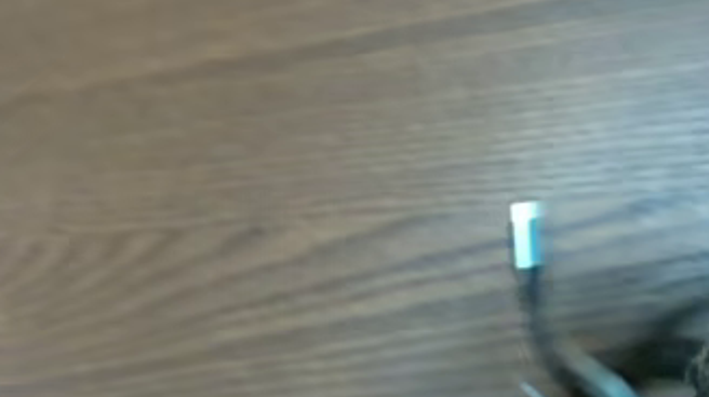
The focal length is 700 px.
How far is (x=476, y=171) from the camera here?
318mm

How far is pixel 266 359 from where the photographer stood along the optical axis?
0.342 m

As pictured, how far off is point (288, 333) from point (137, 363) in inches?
3.51

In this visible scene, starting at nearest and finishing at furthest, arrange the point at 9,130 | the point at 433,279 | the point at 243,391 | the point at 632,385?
1. the point at 632,385
2. the point at 433,279
3. the point at 243,391
4. the point at 9,130

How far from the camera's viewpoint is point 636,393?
0.282 meters

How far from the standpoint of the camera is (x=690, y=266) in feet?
0.922

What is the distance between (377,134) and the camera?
1.108ft

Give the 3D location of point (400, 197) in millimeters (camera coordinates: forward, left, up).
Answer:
(329, -22, 1)

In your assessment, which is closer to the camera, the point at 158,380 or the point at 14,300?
the point at 158,380

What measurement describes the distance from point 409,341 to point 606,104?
0.135 metres

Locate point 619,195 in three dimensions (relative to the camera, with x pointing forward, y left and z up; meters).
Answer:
(0.294, -0.111, 0.001)

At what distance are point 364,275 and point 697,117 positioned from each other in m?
0.159

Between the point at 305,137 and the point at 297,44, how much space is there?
50 millimetres

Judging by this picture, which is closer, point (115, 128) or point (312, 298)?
point (312, 298)

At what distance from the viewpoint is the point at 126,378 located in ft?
1.213

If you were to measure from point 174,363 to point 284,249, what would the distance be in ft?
0.274

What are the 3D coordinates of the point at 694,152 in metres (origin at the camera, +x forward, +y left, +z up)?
(0.286, -0.139, 0.019)

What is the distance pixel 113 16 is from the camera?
16.11 inches

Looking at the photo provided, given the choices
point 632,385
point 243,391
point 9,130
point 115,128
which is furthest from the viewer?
point 9,130

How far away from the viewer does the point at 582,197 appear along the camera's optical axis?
300mm

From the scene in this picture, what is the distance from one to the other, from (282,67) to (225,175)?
0.208 ft

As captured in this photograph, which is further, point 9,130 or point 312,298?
point 9,130

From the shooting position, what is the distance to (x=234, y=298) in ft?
1.159
